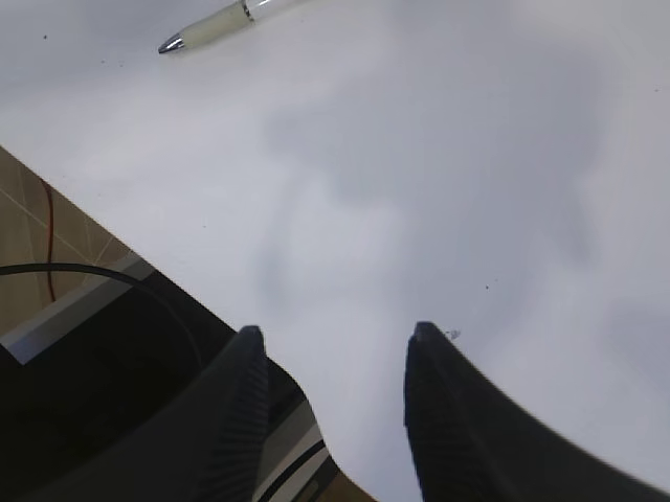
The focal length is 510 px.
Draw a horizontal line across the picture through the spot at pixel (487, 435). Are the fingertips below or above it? above
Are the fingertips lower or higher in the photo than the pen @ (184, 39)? lower
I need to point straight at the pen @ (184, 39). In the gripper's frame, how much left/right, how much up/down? 0.076 m left, then 0.052 m up
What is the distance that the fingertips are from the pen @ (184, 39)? 0.223 m
